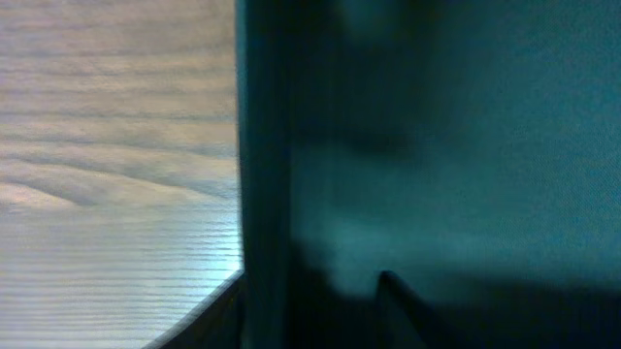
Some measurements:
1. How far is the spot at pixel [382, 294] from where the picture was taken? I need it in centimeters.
8.9 centimeters
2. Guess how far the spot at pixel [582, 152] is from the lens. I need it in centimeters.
13.5 centimeters
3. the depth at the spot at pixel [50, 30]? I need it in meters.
0.149 meters
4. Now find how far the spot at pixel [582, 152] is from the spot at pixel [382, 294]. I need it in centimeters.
11.6 centimeters
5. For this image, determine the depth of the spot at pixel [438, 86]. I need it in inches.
5.4 inches
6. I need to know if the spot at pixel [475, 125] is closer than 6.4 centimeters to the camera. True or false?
false
